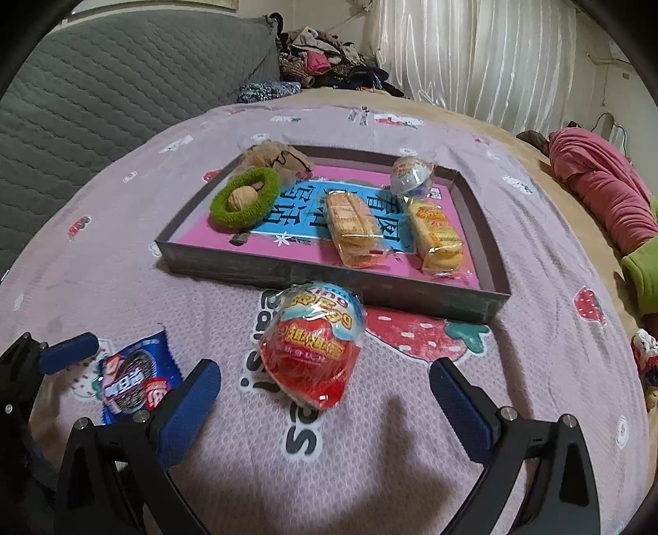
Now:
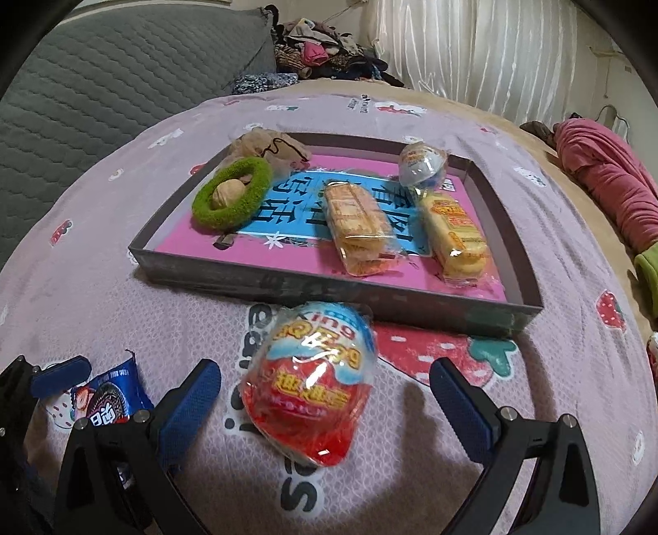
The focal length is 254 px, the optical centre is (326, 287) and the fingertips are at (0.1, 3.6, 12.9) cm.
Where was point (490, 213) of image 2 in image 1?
[471, 217]
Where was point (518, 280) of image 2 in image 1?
[491, 273]
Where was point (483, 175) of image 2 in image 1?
[467, 185]
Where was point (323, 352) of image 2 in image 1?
[324, 314]
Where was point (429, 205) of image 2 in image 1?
[415, 211]
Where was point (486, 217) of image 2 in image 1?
[468, 221]
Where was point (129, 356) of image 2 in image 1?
[160, 329]
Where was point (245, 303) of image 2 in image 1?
[258, 289]
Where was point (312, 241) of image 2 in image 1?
[315, 240]
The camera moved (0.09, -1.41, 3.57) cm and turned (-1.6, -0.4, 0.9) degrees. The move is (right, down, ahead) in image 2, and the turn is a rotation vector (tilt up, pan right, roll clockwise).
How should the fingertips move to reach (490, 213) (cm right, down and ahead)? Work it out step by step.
Same point in image 1: (471, 217)
Lens distortion: too large to triangulate
Depth ≈ 20.9 cm
Right of the camera ≈ 16.6 cm
Down from the camera ≈ -7.5 cm
From the fingertips = (right, down, depth) - fingertips = (16.6, -7.5, 20.9) - (0.1, 3.6, 12.9) = (16.5, -11.1, 8.0) cm
If I closed now, would that point be between the fingertips? no
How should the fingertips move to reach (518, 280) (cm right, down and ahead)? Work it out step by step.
Same point in image 1: (491, 273)
Lens distortion: too large to triangulate
Depth ≈ 15.4 cm
Right of the camera ≈ 14.8 cm
Down from the camera ≈ -0.6 cm
From the fingertips = (right, down, depth) - fingertips = (14.8, -0.6, 15.4) - (0.1, 3.6, 12.9) = (14.7, -4.2, 2.5) cm
If I closed now, would that point be between the fingertips? no
